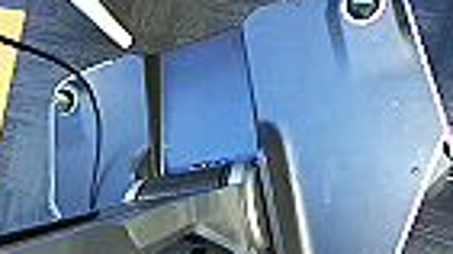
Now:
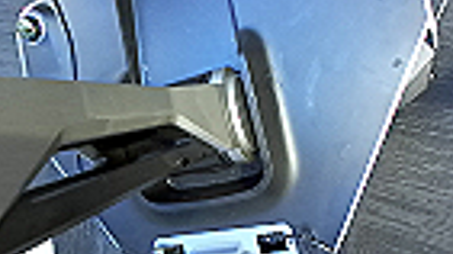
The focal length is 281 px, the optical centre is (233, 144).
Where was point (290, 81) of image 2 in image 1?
[307, 176]
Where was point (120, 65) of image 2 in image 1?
[142, 142]
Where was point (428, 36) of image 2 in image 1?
[445, 148]
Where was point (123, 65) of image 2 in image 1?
[145, 142]
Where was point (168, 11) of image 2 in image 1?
[193, 95]
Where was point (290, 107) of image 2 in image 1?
[306, 202]
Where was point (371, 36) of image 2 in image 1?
[387, 142]
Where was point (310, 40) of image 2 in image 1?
[327, 138]
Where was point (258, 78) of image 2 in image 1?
[275, 171]
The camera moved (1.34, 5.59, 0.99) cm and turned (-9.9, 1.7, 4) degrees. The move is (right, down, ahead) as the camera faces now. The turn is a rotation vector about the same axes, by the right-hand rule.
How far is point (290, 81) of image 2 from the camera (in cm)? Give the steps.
In image 1: (307, 176)
Lens distortion: small
With the camera's turn undone = (307, 176) rotated by (9.9, -1.7, -4) degrees = (298, 122)
Parallax in y = 122 − 81 = 41 px
Pixels from centre = 122 − 144 = -22 px
Depth = (focal length × move down − pixels from centre × move ahead) / parallax = (281 × 5.59 − (-22) × 0.99) / 41 = (1570.79 − (-21.78)) / 41 = 1592.57 / 41 = 38.8 cm
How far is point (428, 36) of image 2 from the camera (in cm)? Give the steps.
In image 1: (445, 148)
Lens distortion: small
With the camera's turn undone = (445, 148) rotated by (9.9, -1.7, -4) degrees = (434, 85)
Parallax in y = 85 − 36 = 49 px
Pixels from centre = 85 − 144 = -59 px
Depth = (focal length × move down − pixels from centre × move ahead) / parallax = (281 × 5.59 − (-59) × 0.99) / 49 = (1570.79 − (-58.41)) / 49 = 1629.2 / 49 = 33.2 cm
